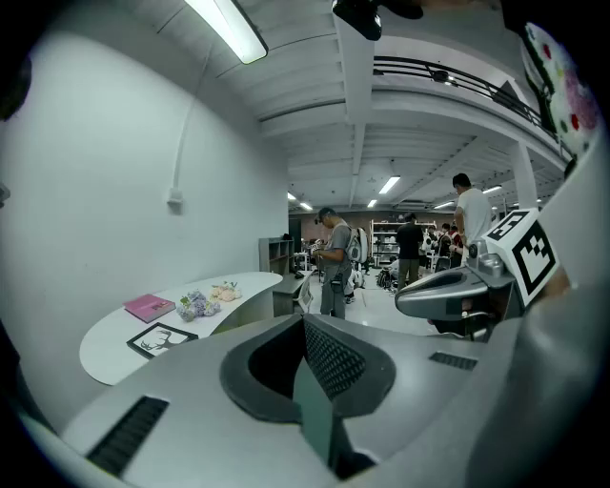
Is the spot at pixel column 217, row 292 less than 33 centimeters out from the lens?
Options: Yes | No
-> No
